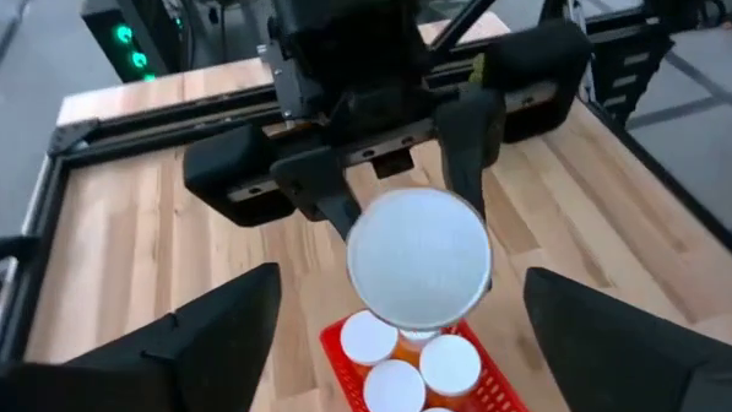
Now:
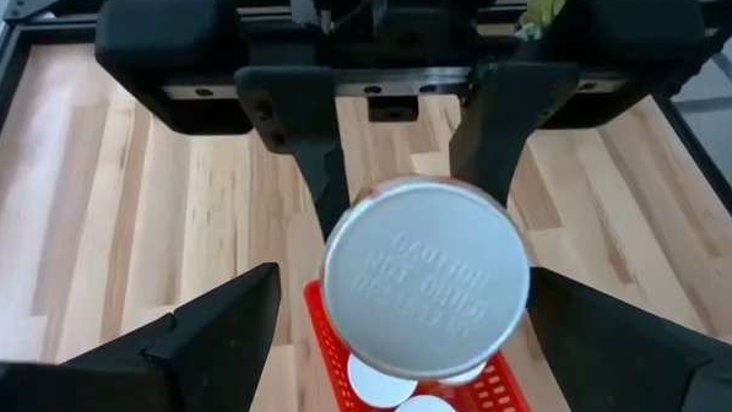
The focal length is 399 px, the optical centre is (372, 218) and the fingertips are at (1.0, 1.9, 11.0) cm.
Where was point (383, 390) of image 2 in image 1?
[397, 404]
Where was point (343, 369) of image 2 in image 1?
[361, 395]
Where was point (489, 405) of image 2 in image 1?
[493, 409]
